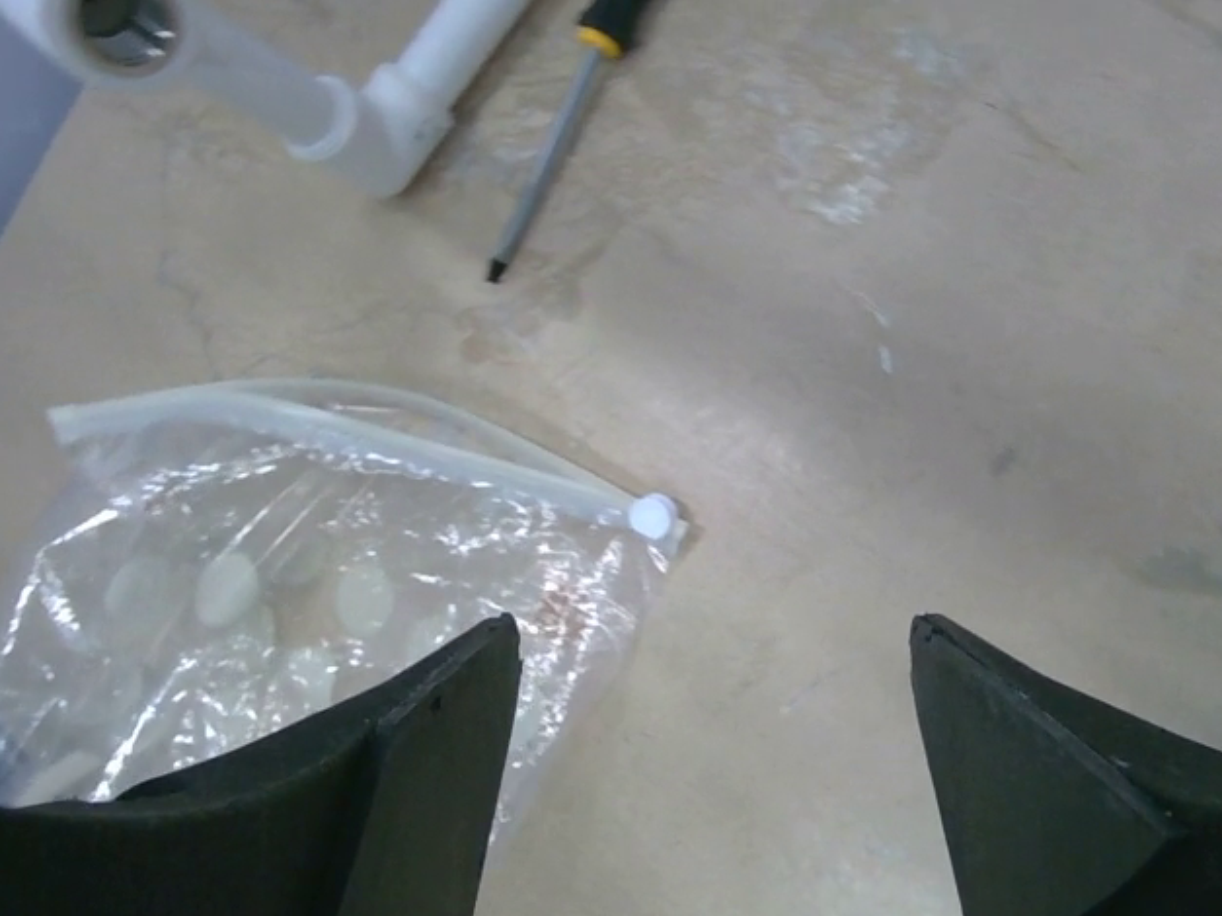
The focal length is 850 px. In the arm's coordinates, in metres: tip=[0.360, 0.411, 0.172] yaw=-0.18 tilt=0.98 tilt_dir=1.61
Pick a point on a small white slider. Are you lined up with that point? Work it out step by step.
Small white slider: at (653, 515)
Where the gripper would land, going straight down: (851, 606)
Offset right in the image: about -0.068 m
Offset up in the image: about 0.032 m
Image right, in the arm's axes = (cos(yaw), sin(yaw)) = (cos(-0.18), sin(-0.18)) = (0.984, -0.179)
Image up, in the arm's axes = (-sin(yaw), cos(yaw)) = (0.179, 0.984)
Move = offset right * image right + offset up * image up = -0.068 * (0.984, -0.179) + 0.032 * (0.179, 0.984) = (-0.061, 0.044) m
New position = tip + move = (0.360, 0.411) + (-0.061, 0.044) = (0.299, 0.455) m
Length of the move = sqrt((-0.061)^2 + 0.044^2) = 0.075 m
Lined up (within 0.02 m)? 0.075 >= 0.02, so no
